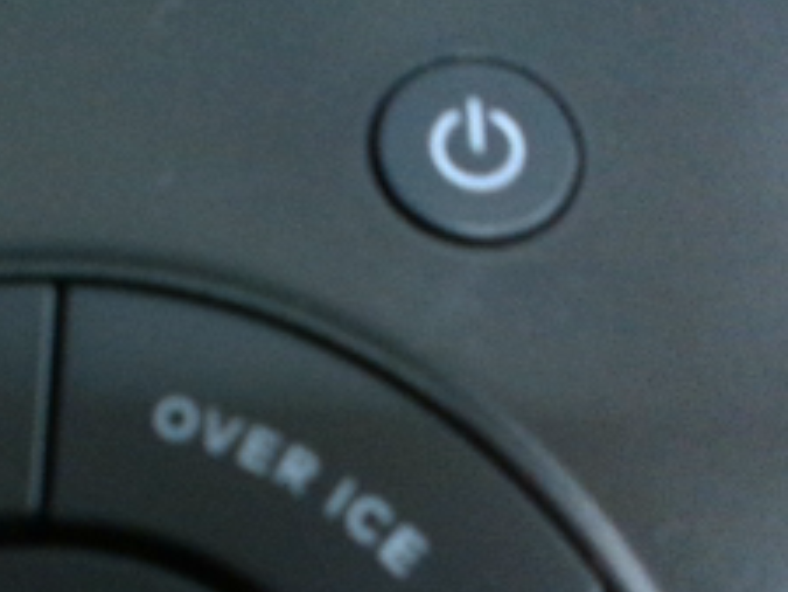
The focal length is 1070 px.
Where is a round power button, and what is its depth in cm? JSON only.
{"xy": [478, 159], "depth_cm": 6.3}
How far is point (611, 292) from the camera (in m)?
0.061
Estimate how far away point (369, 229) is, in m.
0.062
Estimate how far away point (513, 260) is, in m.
0.061
